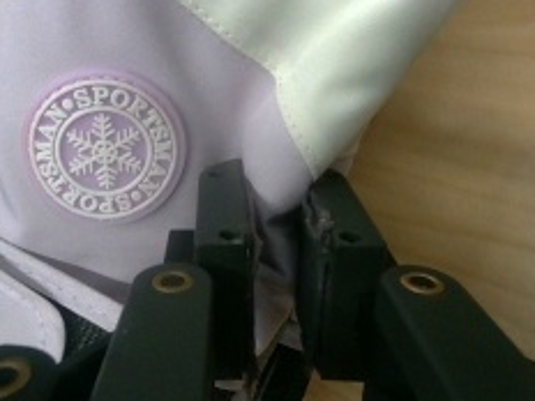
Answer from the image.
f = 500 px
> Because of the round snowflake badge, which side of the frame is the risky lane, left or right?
left
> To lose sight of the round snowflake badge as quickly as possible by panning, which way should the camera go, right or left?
right
